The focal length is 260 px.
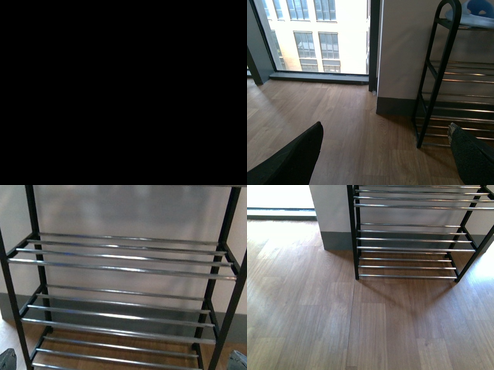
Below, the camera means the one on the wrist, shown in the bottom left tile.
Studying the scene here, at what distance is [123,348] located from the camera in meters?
0.791

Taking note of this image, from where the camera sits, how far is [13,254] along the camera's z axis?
590 mm

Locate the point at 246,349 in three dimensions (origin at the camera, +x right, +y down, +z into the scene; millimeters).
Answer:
(392, 233, 829)

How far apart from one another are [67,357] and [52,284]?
245mm

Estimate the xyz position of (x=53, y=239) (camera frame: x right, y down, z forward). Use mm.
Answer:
(-201, -110, 724)

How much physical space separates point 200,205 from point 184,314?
0.352m

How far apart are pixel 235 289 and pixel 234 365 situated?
43.8 cm

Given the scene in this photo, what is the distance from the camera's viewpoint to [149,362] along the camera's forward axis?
770 mm

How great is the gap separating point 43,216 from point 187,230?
1.266 ft

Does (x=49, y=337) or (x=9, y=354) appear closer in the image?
(x=9, y=354)

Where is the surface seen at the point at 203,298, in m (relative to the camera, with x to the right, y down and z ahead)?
(0.229, 0.063, 0.747)

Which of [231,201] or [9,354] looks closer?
[9,354]

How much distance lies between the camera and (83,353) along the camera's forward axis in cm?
78.2

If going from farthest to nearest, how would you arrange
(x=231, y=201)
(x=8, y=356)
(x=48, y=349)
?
(x=48, y=349)
(x=231, y=201)
(x=8, y=356)

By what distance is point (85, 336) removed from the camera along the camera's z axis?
0.852m

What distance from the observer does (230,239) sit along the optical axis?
665 millimetres

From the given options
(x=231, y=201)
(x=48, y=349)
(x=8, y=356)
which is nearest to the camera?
(x=8, y=356)

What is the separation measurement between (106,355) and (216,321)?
34.0 centimetres

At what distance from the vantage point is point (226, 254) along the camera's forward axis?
0.603 meters

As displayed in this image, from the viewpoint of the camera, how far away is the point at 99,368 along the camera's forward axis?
73.5 centimetres

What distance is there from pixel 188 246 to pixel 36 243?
40.6 cm

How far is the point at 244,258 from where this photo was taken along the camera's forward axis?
46.6 cm

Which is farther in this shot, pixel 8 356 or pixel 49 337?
pixel 49 337
